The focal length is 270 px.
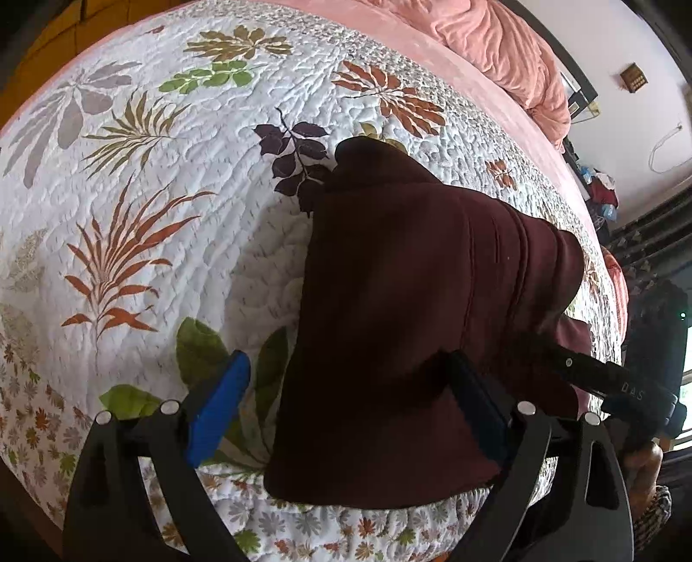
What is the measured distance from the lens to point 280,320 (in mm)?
137

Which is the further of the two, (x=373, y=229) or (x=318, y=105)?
(x=318, y=105)

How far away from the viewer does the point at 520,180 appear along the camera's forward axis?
0.364 metres

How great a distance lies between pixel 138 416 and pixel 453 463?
15.2 cm

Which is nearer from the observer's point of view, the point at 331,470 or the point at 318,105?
the point at 331,470

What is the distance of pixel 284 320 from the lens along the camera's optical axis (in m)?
0.139

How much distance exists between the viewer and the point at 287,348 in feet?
0.441

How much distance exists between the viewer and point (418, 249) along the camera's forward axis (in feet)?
0.381

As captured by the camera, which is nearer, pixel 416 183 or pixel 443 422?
pixel 443 422

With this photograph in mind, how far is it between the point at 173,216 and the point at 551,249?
0.248 meters

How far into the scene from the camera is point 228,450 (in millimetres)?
103

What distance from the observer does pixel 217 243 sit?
13.4 centimetres

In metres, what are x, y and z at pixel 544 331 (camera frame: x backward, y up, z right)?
(-0.141, -0.032, 0.132)

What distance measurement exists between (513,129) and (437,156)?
560mm

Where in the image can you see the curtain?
(649,241)

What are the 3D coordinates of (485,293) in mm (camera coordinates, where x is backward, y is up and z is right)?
(-128, -5, 73)

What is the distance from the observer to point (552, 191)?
49.9cm

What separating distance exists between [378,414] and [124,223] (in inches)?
6.59

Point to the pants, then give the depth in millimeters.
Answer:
(406,328), 106 millimeters
